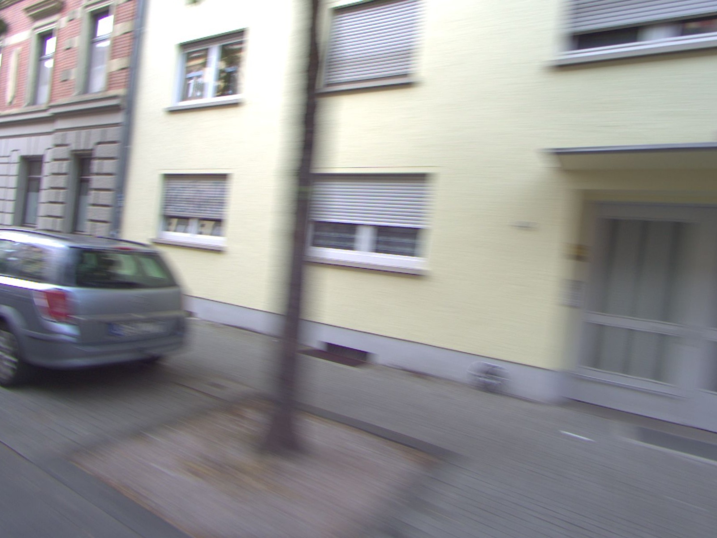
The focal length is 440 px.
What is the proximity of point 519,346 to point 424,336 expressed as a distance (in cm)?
135

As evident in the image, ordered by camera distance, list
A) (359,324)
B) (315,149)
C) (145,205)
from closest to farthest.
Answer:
(315,149) → (359,324) → (145,205)

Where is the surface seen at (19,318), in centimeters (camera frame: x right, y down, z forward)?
(-314, 44, 407)

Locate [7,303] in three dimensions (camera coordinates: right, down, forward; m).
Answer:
(-3.30, 0.31, 4.14)

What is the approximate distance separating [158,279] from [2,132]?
13.4m

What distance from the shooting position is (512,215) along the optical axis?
601cm

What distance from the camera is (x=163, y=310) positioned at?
4.66 m

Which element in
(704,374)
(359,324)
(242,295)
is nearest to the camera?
(704,374)

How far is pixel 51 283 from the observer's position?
4.03 metres

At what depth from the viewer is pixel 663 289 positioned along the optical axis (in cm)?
549

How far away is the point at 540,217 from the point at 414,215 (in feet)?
5.98

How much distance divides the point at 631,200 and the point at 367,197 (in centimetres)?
370

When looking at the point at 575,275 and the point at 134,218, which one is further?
the point at 134,218

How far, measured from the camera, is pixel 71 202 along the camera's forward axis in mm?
11724

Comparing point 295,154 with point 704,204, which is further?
point 704,204

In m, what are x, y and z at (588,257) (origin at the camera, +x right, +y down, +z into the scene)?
(3.05, -0.15, 5.88)

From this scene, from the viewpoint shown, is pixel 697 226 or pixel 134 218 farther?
pixel 134 218

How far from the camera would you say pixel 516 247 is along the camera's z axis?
596 centimetres

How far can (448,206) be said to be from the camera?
21.2 ft

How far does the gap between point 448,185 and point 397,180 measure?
908 millimetres

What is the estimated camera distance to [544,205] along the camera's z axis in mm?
5797

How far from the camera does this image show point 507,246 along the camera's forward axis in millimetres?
6013

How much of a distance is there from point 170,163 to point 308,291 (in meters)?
7.90
